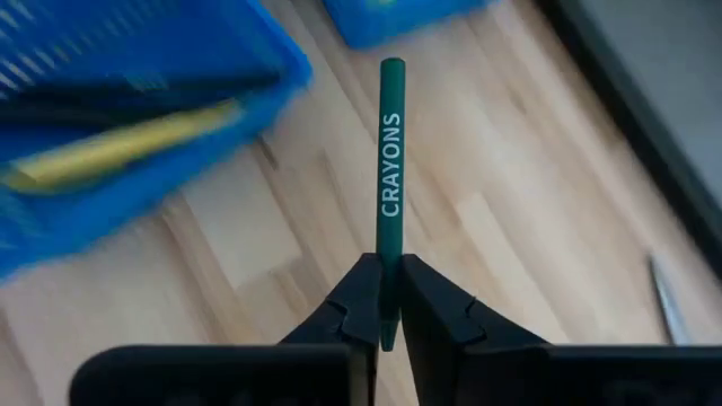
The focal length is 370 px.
Could you check if the bench located at 496,227 is closer to the camera than 400 millimetres? True or false?
True.
Could you check if the green crayon located at 392,169 is closer to the camera than 45 millimetres? True or false?
False.
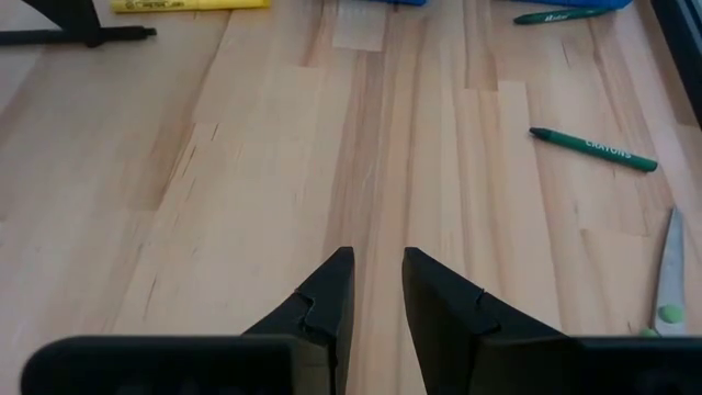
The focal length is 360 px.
Could you check if the surface at 618,59 is closer to the camera than 130 millimetres? True or false?
False.
Could you check if the green crayon located at 593,148 is closer to the camera than 100 millimetres? True or false?
False.
